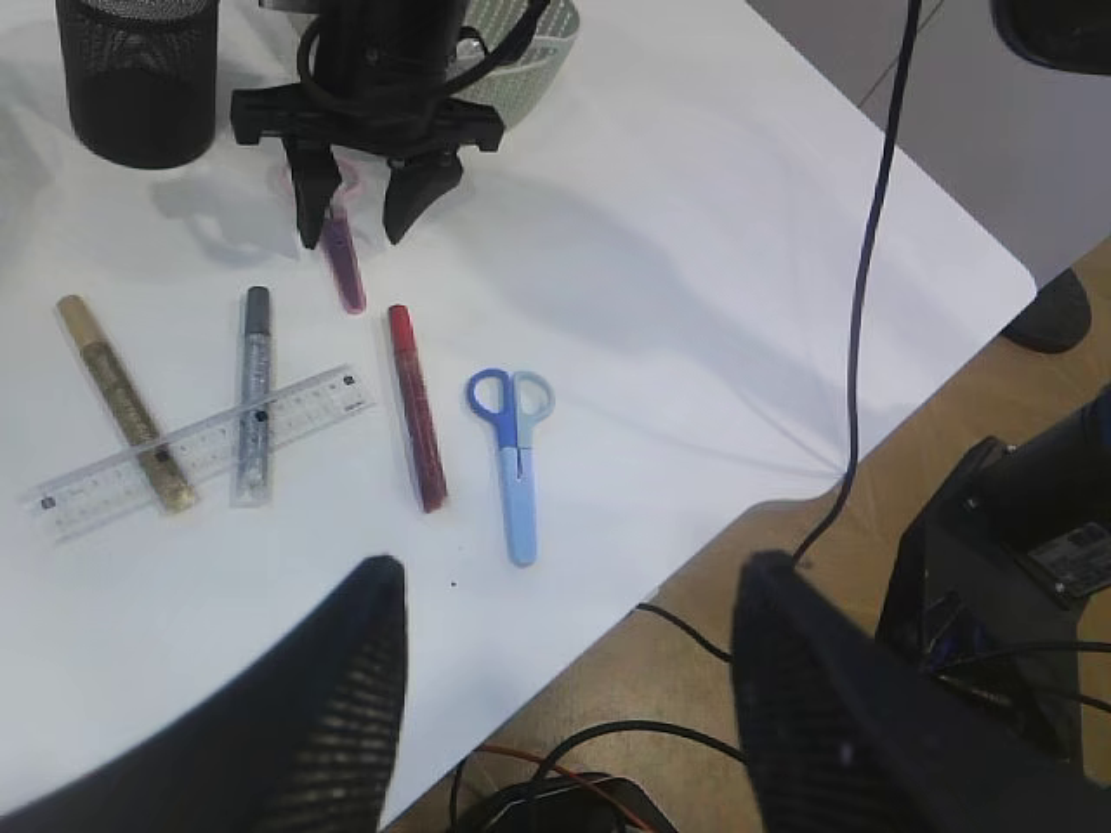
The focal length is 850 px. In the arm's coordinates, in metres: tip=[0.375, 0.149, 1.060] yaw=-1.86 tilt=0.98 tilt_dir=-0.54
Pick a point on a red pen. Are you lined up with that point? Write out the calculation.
Red pen: at (410, 380)
Where the gripper would land, going straight down: (307, 828)
Gap right in the image ~ 0.018 m
Gap up in the image ~ 0.222 m
Image right, in the arm's axes = (cos(yaw), sin(yaw)) = (cos(-1.86), sin(-1.86)) = (-0.285, -0.958)
Image up, in the arm's axes = (-sin(yaw), cos(yaw)) = (0.958, -0.285)
Move = gap right * image right + gap up * image up = 0.018 * (-0.285, -0.958) + 0.222 * (0.958, -0.285) = (0.208, -0.081) m
Target = tip + move = (0.375, 0.149) + (0.208, -0.081) = (0.583, 0.068) m
Distance to move = sqrt(0.208**2 + (-0.081)**2) = 0.223 m
Lined up (within 0.02 m)? 0.223 >= 0.02, so no
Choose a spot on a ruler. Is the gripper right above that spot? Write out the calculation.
Ruler: at (94, 495)
Where the gripper would land, going straight down: (307, 828)
Gap right in the image ~ -0.117 m
Gap up in the image ~ 0.131 m
Image right, in the arm's axes = (cos(yaw), sin(yaw)) = (cos(-1.86), sin(-1.86)) = (-0.285, -0.958)
Image up, in the arm's axes = (-sin(yaw), cos(yaw)) = (0.958, -0.285)
Move = gap right * image right + gap up * image up = -0.117 * (-0.285, -0.958) + 0.131 * (0.958, -0.285) = (0.159, 0.075) m
Target = tip + move = (0.375, 0.149) + (0.159, 0.075) = (0.534, 0.224) m
Distance to move = sqrt(0.159**2 + 0.075**2) = 0.176 m
Lined up (within 0.02 m)? 0.176 >= 0.02, so no
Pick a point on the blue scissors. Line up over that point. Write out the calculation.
Blue scissors: at (514, 424)
Where the gripper would land, going straight down: (307, 828)
Gap right in the image ~ 0.080 m
Gap up in the image ~ 0.208 m
Image right, in the arm's axes = (cos(yaw), sin(yaw)) = (cos(-1.86), sin(-1.86)) = (-0.285, -0.958)
Image up, in the arm's axes = (-sin(yaw), cos(yaw)) = (0.958, -0.285)
Move = gap right * image right + gap up * image up = 0.080 * (-0.285, -0.958) + 0.208 * (0.958, -0.285) = (0.176, -0.136) m
Target = tip + move = (0.375, 0.149) + (0.176, -0.136) = (0.551, 0.013) m
Distance to move = sqrt(0.176**2 + (-0.136)**2) = 0.222 m
Lined up already (within 0.02 m)? 0.222 >= 0.02, so no
